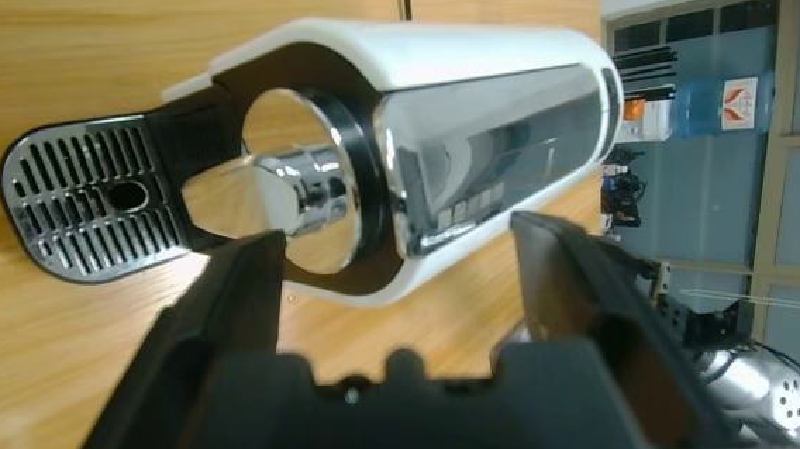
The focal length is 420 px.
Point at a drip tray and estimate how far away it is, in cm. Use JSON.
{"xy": [82, 185], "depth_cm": 21.6}
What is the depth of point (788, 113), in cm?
198.0
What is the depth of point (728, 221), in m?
2.31
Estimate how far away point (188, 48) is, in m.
0.27
